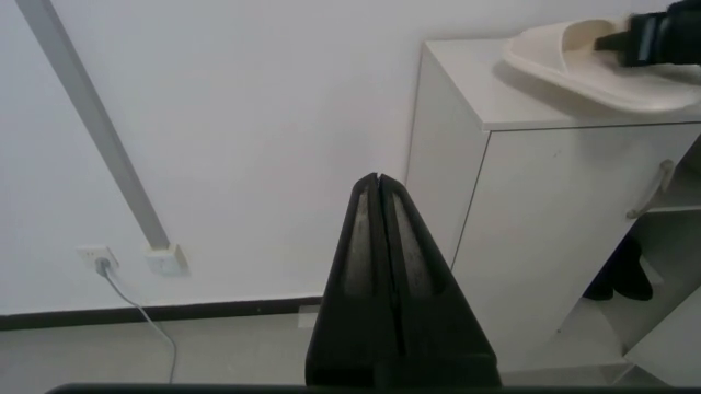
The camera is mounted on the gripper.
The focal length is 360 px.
Q1. camera to the cabinet at pixel (x=538, y=219) distance pls
Use centimeters. No need to be exact.
A1. 40 cm

Q2. If you measured straight from the cabinet at pixel (x=538, y=219) to the slim handle at pixel (x=654, y=188) with a ruler, what would you get (centimeters)? No need to be exact.
A2. 13 cm

Q3. depth of the spot at (x=491, y=49)
Use centimeters. No need to be exact.
A3. 46 cm

Q4. What's the depth to the slim handle at pixel (x=654, y=188) (centimeters)? No need to be exact.
A4. 39 cm

